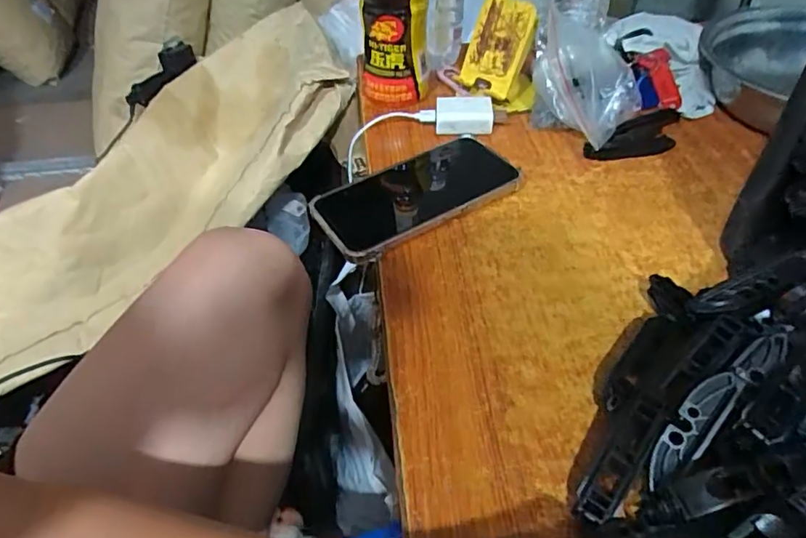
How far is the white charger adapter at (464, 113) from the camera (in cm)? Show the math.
Opposite edges: (434, 116), (494, 116)
True size ≈ 5.8 cm
Size in pixels = 494 - 434 = 60 px
Focal length ≈ 540 px
Distance from the camera = focal length * true size / size in pixels = 540 * 5.8 / 60 = 52.2 cm
